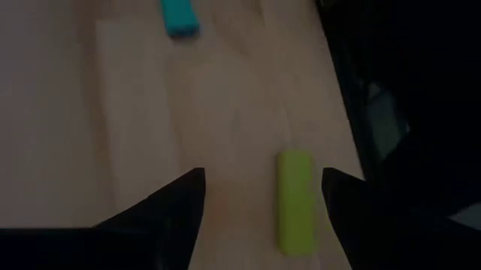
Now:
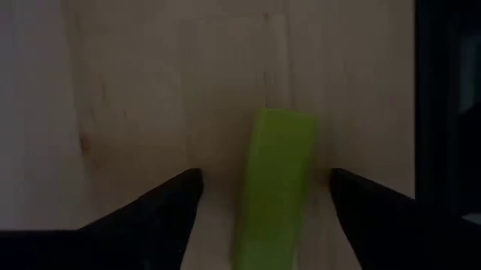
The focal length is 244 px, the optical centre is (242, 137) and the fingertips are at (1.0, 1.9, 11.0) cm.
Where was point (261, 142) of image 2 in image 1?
[287, 169]
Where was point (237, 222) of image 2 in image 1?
[277, 217]
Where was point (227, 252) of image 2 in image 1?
[273, 240]
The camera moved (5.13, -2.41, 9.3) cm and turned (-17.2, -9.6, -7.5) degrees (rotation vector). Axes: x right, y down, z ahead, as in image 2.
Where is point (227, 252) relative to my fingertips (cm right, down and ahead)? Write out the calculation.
In image 1: (273, 240)
Lens distortion: small
Without the rotation = (273, 240) rotated by (17.2, 9.6, 7.5) degrees = (303, 169)
Parallax in y = 169 - 252 = -83 px
Pixels from centre = 169 - 137 = 32 px
Depth = (focal length · move down - pixels from centre · move ahead) / parallax = (244 · (-2.41) - 32 · 9.3) / (-83) = (-588.04 - 297.6) / (-83) = -885.64 / (-83) = 10.7 cm
Right of the camera = (x - centre x) · depth / focal length = (227 - 242) · 10.7 / 244 = -0.7 cm
Down from the camera = (y - centre y) · depth / focal length = (252 - 137) · 10.7 / 244 = 5.0 cm
Offset = (right, down, depth) - fingertips = (-0.7, 5.0, 10.7) - (1.0, 1.9, 11.0) = (-1.7, 3.1, -0.3) cm
Between the fingers? no
